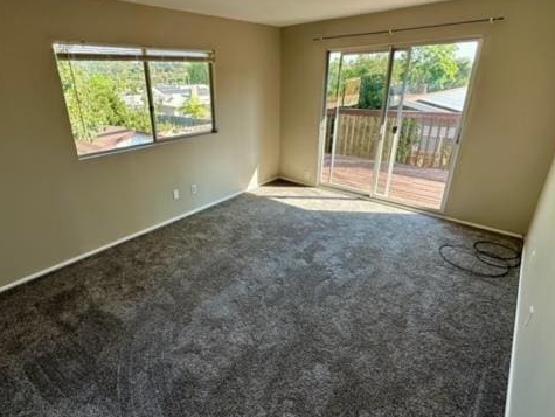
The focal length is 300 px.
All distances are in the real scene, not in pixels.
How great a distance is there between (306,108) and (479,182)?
228 cm

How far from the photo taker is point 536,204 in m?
3.14

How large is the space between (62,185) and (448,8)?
396 cm

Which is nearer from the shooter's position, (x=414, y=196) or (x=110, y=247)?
(x=110, y=247)

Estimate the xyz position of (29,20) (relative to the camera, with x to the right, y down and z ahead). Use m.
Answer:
(-1.83, -1.39, 1.99)

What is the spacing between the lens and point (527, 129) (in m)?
3.02

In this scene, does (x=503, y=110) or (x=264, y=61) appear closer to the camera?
(x=503, y=110)

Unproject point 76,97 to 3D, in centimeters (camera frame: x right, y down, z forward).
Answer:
(-174, -96, 240)

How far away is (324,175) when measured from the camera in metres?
4.70

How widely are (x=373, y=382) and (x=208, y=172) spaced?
2867mm

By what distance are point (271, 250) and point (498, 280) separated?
187cm

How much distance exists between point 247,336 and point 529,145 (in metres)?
3.07

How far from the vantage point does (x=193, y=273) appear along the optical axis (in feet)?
8.62

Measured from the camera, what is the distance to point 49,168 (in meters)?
2.36

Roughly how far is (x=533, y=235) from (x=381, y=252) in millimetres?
1210

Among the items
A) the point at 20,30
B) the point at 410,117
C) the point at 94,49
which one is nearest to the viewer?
the point at 20,30

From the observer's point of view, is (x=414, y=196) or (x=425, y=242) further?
(x=414, y=196)

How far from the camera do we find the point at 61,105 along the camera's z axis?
2295 millimetres

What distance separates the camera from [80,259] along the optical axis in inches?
108

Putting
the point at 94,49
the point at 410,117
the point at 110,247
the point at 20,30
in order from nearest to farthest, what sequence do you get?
the point at 20,30 → the point at 94,49 → the point at 110,247 → the point at 410,117

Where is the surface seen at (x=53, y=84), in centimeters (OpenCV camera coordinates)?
(-180, -99, 221)

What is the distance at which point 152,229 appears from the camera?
334 cm

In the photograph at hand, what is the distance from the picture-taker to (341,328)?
2150mm
